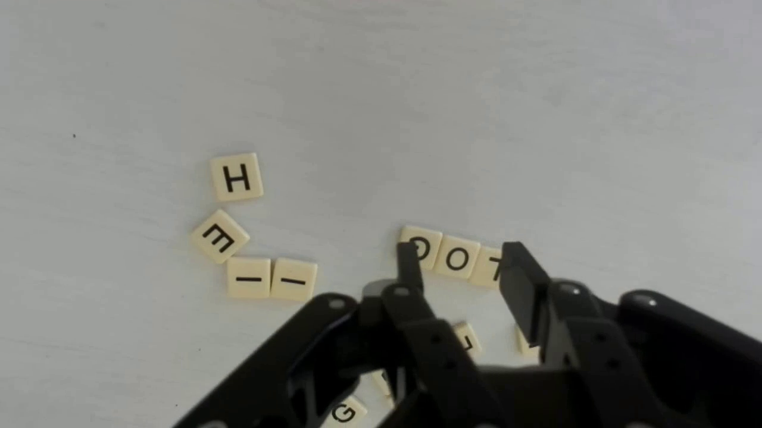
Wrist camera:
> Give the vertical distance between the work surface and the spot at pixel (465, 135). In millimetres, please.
0 millimeters.
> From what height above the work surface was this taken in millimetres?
188 millimeters.
